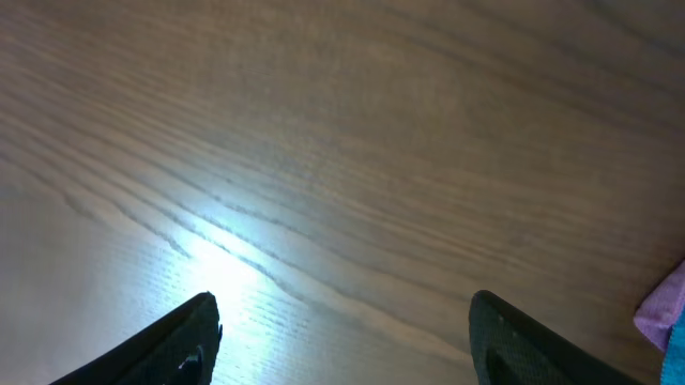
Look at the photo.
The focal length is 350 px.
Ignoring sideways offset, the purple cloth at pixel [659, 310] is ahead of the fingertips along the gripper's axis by 0.092 metres.
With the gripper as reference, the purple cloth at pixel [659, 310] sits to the right.
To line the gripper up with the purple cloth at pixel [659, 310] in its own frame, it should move 0.197 metres right and 0.084 metres down.
